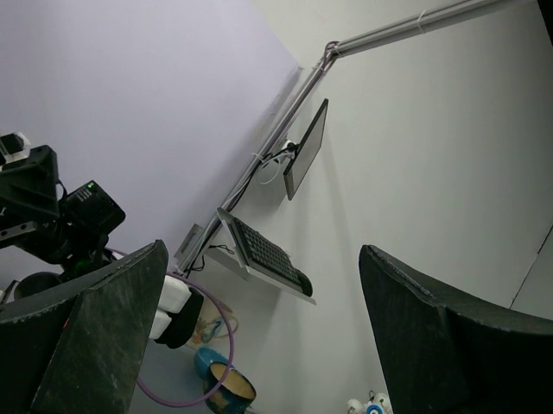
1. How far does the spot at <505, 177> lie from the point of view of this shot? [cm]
184.1 cm
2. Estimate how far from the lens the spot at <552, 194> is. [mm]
2232 mm
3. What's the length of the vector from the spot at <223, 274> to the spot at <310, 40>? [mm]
750 mm
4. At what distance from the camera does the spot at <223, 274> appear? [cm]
100.9 cm
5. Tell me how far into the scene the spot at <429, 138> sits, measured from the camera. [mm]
1427 mm
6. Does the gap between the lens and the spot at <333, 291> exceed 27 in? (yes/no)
yes
